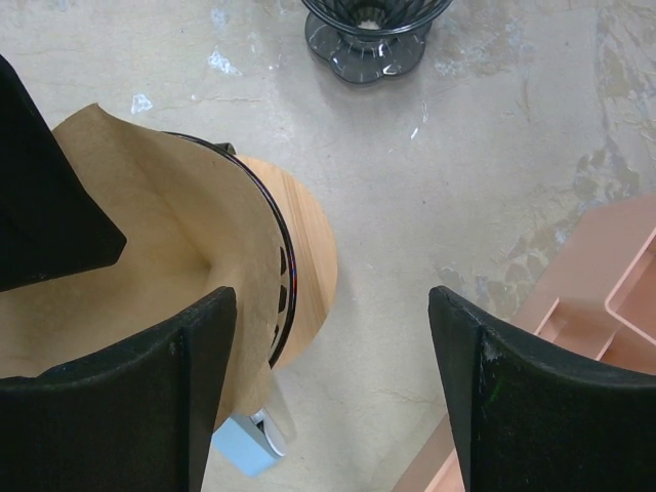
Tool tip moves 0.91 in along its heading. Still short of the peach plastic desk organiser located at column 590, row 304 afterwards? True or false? True.
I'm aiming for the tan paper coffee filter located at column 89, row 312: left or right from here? Left.
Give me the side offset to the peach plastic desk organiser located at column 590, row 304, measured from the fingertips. 5.8 in to the right.
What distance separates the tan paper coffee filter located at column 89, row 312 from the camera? 6.2 in.
